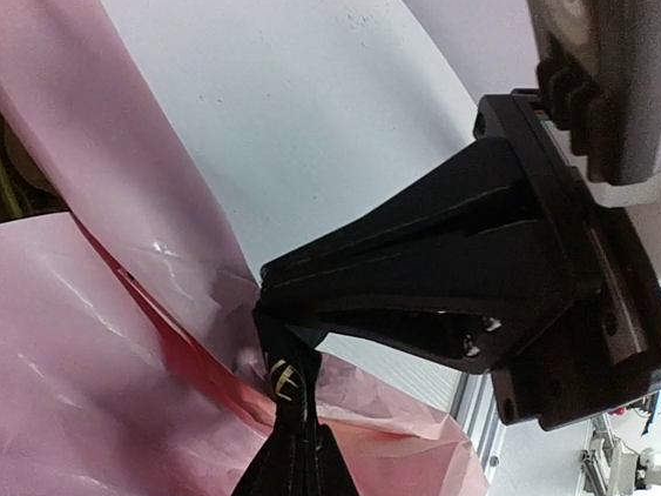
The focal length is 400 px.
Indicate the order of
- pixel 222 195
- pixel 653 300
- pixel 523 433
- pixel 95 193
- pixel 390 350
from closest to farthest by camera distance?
1. pixel 653 300
2. pixel 95 193
3. pixel 222 195
4. pixel 390 350
5. pixel 523 433

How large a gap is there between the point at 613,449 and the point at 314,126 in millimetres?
1023

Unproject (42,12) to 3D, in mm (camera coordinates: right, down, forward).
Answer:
(-90, -74, 87)

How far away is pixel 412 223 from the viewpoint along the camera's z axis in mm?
101

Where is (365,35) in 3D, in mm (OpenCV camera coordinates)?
(38, -215, 368)

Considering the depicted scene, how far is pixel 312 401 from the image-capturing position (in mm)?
96

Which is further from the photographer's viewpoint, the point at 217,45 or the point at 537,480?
the point at 537,480

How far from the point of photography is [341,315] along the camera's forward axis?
0.112 m

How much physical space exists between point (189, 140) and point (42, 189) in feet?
0.311

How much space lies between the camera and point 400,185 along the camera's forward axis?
0.345m

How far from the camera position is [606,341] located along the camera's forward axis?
81 millimetres

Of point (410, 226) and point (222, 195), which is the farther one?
point (222, 195)

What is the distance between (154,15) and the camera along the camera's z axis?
208 mm

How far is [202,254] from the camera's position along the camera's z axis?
119mm

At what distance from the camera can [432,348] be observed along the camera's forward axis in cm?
11.5

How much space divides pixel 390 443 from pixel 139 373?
0.408 ft

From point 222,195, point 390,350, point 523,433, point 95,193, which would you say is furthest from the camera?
point 523,433

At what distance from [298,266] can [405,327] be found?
3.6 cm

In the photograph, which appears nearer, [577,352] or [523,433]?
[577,352]

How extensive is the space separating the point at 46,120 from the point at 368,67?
31.9 centimetres

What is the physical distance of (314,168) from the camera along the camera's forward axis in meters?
0.276

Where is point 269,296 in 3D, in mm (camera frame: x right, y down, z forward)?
(-17, 13, 109)

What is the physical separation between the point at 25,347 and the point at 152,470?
0.189ft
